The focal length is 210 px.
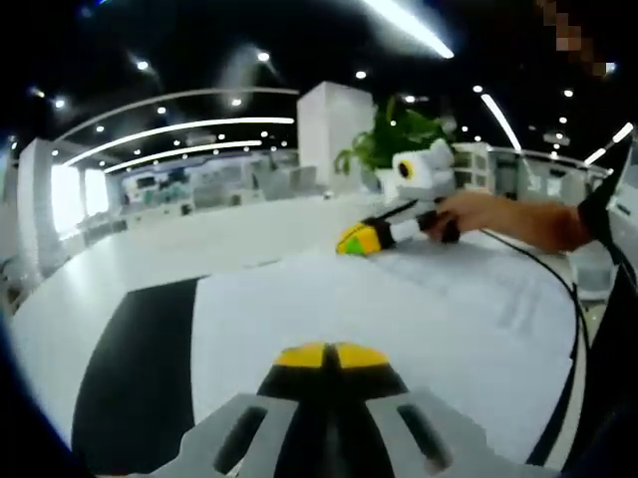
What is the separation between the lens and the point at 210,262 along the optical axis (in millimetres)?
282

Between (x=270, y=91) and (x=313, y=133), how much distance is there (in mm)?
1318

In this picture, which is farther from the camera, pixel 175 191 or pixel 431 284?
pixel 175 191

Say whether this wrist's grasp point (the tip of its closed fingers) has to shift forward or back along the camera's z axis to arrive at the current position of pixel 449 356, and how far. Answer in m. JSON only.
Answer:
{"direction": "back", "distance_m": 0.019}

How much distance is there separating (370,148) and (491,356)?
0.620m

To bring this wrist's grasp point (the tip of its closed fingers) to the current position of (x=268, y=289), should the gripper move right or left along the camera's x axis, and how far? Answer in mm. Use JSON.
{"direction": "left", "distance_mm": 57}

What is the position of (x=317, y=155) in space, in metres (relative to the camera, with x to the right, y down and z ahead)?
(-0.161, -1.506, 3.384)

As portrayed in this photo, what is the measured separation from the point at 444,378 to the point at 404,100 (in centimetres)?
476.4

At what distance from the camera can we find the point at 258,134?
457.0 cm

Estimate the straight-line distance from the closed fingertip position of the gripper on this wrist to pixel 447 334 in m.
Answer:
0.090

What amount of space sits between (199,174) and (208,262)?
16.726 feet

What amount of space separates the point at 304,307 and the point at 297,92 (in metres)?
4.413

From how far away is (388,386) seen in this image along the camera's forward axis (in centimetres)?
6.4

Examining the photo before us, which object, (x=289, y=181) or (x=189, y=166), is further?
(x=189, y=166)

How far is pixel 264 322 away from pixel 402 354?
105 mm

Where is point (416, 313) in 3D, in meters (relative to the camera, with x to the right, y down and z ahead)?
(0.071, 0.055, 0.153)

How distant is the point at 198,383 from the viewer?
90 mm

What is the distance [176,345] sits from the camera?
11.9 cm

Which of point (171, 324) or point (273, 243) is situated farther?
point (273, 243)

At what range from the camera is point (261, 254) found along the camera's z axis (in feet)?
1.004

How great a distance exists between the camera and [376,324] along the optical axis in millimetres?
147

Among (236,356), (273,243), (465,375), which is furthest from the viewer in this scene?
(273,243)

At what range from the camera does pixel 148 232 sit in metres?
0.566

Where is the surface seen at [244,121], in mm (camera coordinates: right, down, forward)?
(-1937, -2887, 4125)

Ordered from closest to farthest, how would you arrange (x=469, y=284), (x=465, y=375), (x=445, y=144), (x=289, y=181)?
(x=465, y=375)
(x=469, y=284)
(x=445, y=144)
(x=289, y=181)

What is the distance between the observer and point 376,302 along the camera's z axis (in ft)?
0.574

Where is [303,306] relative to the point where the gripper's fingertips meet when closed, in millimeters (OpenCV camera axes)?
(-18, 3, 52)
